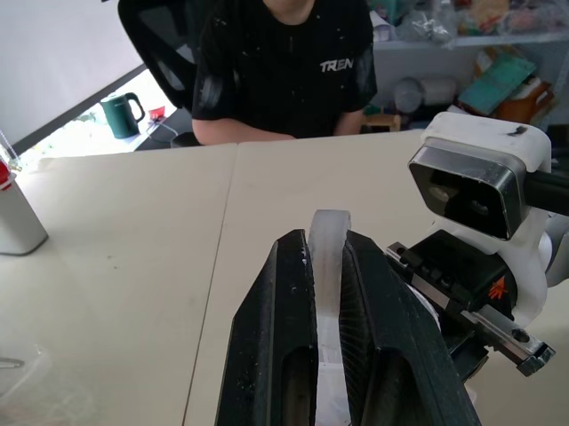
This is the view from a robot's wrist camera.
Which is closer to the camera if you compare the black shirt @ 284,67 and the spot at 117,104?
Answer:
The black shirt @ 284,67
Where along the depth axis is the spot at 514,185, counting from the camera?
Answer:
Approx. 5.0 inches
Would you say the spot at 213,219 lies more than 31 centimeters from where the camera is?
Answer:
Yes
